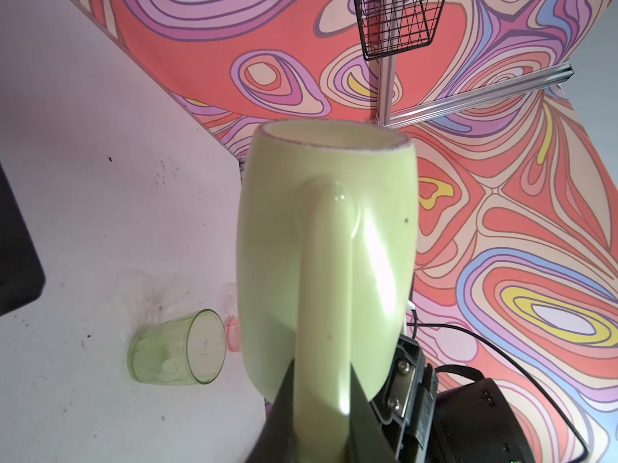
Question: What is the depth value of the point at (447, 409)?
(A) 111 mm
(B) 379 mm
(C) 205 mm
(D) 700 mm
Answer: (C)

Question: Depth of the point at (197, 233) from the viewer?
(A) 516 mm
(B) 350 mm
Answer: (A)

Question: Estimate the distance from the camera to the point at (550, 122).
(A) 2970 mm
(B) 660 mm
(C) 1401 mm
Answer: (B)

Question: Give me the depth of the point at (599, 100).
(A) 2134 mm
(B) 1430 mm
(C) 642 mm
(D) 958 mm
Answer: (C)

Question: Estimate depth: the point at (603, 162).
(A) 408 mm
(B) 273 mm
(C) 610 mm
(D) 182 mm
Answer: (C)

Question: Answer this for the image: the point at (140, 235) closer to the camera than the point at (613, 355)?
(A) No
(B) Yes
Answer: (B)

